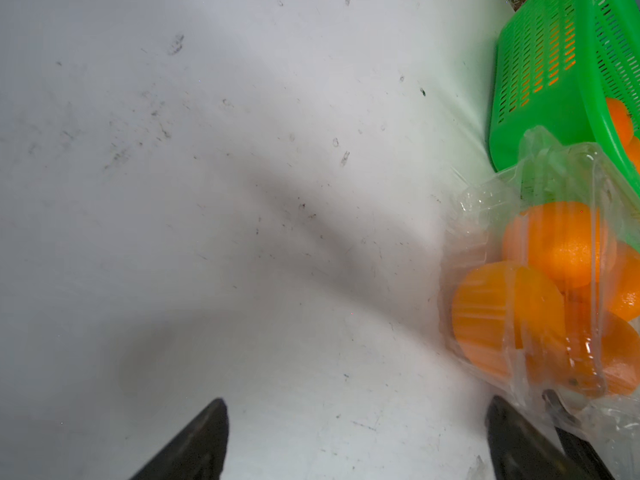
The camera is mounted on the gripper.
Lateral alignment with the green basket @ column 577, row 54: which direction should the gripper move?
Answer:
Right
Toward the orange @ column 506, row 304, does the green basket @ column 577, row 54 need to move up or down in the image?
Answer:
Down
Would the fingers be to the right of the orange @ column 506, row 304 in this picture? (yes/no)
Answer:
No
